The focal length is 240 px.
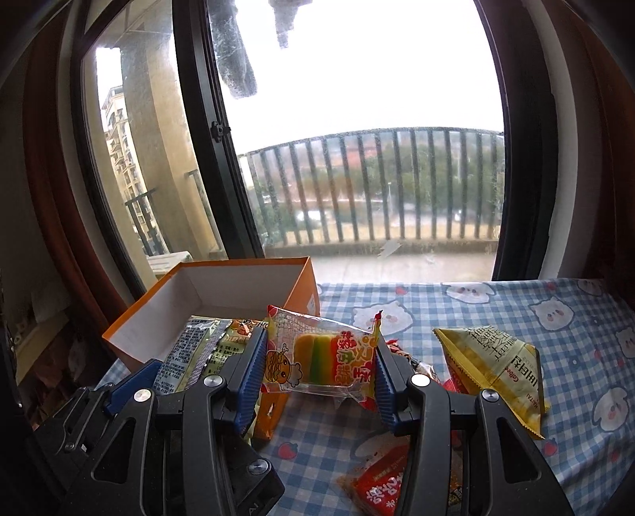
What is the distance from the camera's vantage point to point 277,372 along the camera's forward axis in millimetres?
102

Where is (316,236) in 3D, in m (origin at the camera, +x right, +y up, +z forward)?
(0.002, 0.100, 0.678)

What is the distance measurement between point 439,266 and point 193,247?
2407 mm

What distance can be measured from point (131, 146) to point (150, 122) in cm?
41.3

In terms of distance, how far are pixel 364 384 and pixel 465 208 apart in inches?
23.25

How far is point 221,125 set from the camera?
51.9 centimetres

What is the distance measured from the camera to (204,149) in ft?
1.716

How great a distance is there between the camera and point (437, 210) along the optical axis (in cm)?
54.4

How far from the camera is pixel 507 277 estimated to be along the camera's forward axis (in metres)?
0.521

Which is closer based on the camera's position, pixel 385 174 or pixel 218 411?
pixel 218 411

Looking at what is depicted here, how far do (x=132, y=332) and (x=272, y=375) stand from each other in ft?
1.215

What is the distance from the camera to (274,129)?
20.90 inches

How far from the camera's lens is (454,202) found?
20.35 inches

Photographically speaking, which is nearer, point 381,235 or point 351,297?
point 351,297

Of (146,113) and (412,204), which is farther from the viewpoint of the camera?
(146,113)

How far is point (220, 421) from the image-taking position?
0.060 metres

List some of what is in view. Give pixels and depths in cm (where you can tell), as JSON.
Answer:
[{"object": "yellow pillow-shaped chip bag", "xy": [496, 365], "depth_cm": 16.3}, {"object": "red snack packet", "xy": [381, 484]}]

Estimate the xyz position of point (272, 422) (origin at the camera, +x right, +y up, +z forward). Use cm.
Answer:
(-5.1, -17.2, 23.9)
